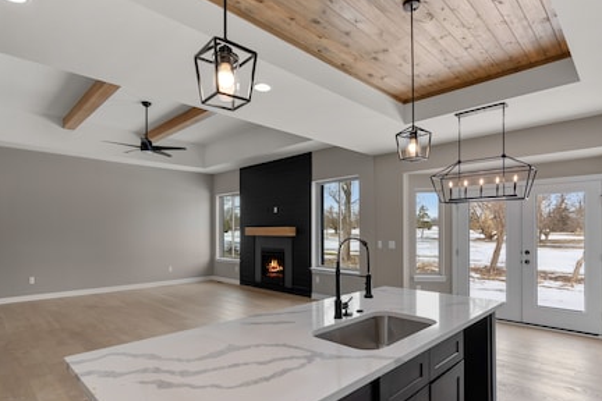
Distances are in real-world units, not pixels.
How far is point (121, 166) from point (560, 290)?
8.28 m

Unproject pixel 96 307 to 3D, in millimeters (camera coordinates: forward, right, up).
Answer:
(6089, -3493, -1851)

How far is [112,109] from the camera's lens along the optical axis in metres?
5.86

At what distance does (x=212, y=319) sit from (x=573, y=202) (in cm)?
515

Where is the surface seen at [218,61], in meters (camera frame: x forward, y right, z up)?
(1.42, -0.31, 0.52)

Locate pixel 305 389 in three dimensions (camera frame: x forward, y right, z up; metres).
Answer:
(1.10, 0.02, -0.60)

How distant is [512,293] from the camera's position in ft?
16.1

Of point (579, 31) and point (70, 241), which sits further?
point (70, 241)

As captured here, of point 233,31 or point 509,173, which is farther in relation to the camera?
point 509,173

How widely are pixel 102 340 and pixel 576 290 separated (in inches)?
233

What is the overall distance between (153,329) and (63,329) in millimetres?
1217

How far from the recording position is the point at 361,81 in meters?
3.74

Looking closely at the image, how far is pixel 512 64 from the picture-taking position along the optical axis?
3.40 m

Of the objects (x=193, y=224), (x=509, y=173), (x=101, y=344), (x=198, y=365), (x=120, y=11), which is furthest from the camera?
(x=193, y=224)

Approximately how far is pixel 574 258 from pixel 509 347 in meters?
1.59

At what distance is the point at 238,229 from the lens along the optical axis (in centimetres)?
900

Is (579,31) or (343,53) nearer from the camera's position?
(579,31)

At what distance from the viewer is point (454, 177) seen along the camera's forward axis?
5.41m

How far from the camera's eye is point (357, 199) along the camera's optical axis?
21.1ft

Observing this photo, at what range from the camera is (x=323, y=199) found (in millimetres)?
7024

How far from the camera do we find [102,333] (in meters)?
4.54

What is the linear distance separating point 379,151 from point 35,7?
14.7 ft

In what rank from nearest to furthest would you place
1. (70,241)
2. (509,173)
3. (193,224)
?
(509,173), (70,241), (193,224)
